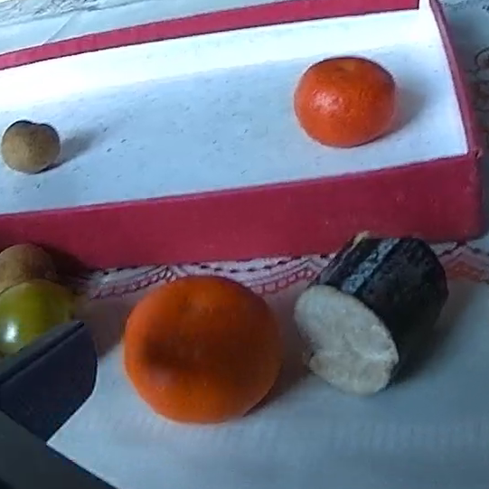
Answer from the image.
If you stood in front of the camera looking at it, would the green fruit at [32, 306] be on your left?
no
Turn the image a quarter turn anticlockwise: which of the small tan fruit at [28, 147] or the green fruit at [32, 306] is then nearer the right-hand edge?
the green fruit
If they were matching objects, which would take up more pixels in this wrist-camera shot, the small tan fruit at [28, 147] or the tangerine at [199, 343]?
the tangerine
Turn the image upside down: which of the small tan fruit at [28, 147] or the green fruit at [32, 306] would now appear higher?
the green fruit
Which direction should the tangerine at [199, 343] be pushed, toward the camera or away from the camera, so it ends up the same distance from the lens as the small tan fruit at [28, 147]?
away from the camera
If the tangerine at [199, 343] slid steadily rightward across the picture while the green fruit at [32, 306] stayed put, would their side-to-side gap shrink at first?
no
